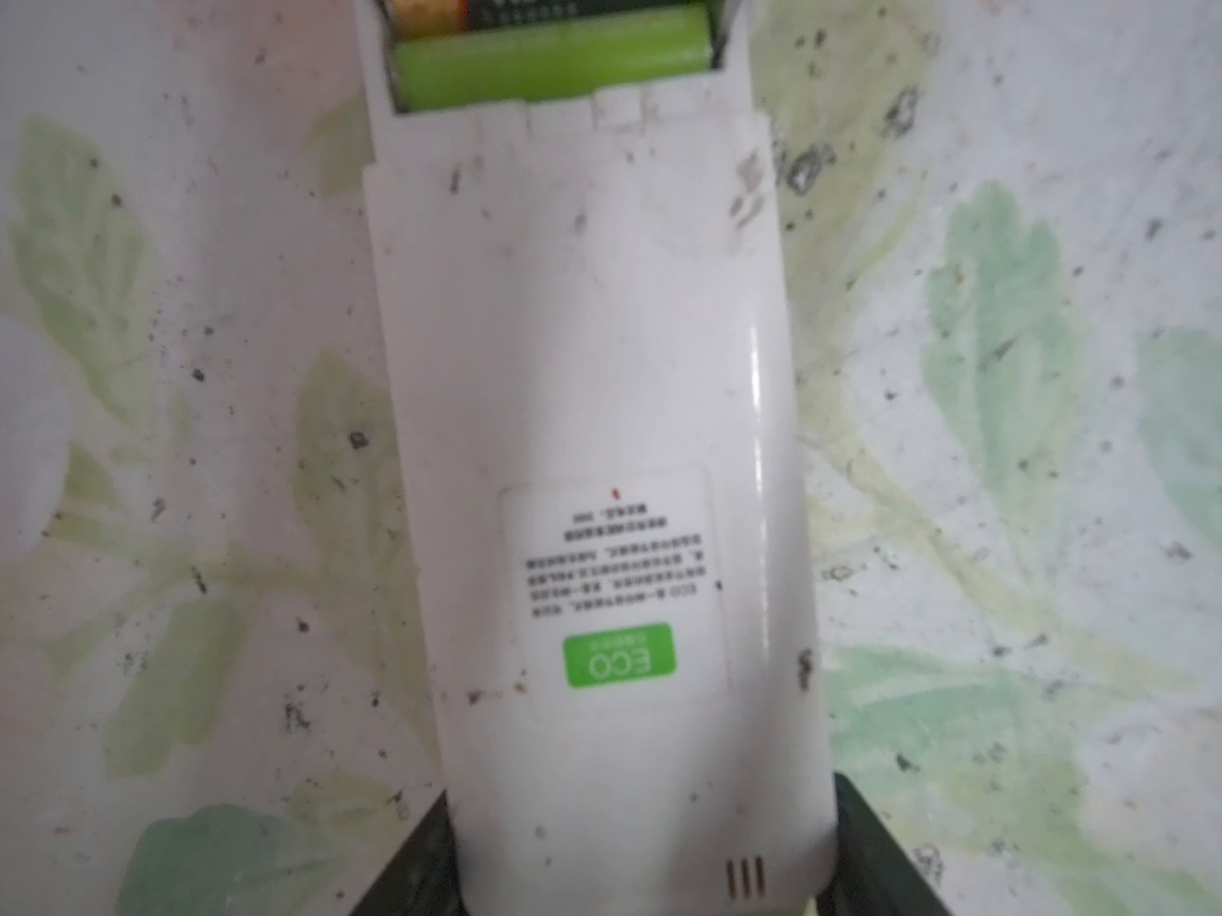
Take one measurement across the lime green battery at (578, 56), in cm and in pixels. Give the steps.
Real size ≈ 4.3 cm
Edge pixels: (396, 80), (711, 40)
Size in pixels = √((711 - 396)² + (80 - 40)²) = 318 px
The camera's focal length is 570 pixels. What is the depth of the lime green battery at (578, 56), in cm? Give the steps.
Distance from the camera = focal length × real size / size in pixels = 570 × 4.3 / 318 = 7.7 cm
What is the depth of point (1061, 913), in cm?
9.2
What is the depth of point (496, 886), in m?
0.080
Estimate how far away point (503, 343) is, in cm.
7.7
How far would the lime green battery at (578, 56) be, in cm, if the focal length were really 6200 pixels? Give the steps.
Distance from the camera = focal length × real size / size in pixels = 6200 × 4.3 / 318 = 83.8 cm
